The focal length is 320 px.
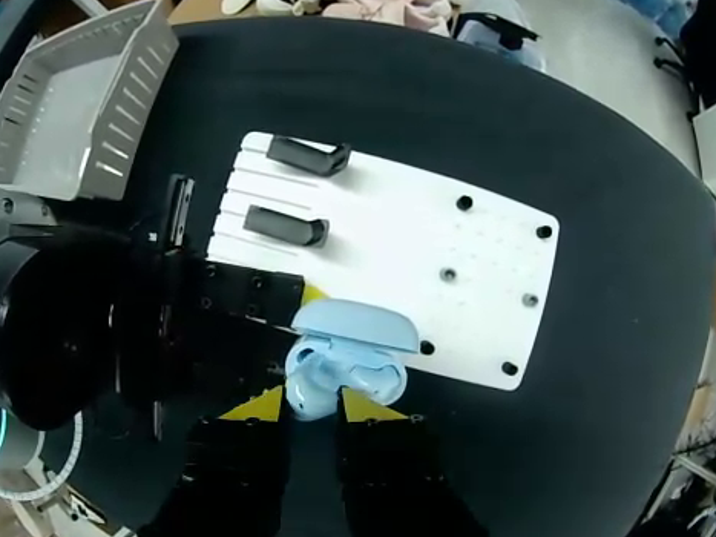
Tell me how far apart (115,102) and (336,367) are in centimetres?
31.1

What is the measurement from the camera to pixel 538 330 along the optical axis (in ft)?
0.856

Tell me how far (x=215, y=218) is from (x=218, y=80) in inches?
6.15

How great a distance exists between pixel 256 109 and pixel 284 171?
79mm

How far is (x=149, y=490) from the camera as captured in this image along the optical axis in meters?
0.259

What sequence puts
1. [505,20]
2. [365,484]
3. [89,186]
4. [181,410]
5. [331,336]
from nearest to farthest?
[365,484] → [331,336] → [89,186] → [181,410] → [505,20]

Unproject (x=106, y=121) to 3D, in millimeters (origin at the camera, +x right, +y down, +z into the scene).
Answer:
(-229, -140, 211)

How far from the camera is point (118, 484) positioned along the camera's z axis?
0.852 ft

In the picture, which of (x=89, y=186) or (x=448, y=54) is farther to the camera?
(x=448, y=54)

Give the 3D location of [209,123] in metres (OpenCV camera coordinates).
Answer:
(-0.144, -0.147, 0.275)

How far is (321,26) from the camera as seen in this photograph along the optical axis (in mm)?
278

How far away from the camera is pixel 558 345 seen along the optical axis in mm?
260

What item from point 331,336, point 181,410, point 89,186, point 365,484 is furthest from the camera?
point 181,410

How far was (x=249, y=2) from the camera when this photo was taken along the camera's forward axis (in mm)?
525

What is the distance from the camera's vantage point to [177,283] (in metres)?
0.121

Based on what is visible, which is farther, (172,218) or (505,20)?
(505,20)

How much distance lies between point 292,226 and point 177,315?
0.411ft

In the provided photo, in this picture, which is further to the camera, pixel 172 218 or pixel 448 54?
pixel 448 54

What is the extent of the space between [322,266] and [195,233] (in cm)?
12.4

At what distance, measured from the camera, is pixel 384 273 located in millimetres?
257

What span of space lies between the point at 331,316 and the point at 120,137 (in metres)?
0.300

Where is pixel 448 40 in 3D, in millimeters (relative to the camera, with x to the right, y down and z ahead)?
(106, -240, 275)

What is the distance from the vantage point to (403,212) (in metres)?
0.259
